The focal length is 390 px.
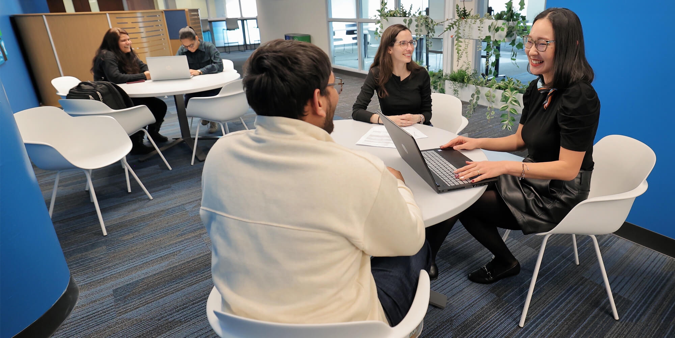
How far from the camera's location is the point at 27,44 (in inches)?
223

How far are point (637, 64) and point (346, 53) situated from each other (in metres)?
6.66

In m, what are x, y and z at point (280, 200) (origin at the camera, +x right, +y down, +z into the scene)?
(-0.13, 0.07, 0.86)

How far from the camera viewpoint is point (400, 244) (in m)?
0.98

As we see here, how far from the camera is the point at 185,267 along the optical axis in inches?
91.1

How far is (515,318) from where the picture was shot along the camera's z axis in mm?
1805

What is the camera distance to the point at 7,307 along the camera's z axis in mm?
1702

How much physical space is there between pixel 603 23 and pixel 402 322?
7.71 feet

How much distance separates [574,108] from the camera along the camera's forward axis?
1502 mm

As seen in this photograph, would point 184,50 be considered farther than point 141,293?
Yes

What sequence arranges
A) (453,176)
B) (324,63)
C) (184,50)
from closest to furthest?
(324,63), (453,176), (184,50)

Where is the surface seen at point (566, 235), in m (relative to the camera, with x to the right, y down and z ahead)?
(1.43, 0.41, 2.42)

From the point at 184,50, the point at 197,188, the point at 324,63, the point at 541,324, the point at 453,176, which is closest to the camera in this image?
the point at 324,63

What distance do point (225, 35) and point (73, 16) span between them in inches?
323

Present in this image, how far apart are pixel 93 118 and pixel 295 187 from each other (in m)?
2.61

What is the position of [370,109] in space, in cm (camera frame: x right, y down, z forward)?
(46, -85, 553)

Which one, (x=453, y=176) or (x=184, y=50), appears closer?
(x=453, y=176)

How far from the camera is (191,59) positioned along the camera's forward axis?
4.60 metres

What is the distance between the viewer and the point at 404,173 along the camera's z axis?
5.00ft

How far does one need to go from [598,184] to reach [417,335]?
1329 millimetres

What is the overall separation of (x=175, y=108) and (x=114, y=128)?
135 inches

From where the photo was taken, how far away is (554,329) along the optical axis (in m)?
1.73

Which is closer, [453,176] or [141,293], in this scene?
[453,176]
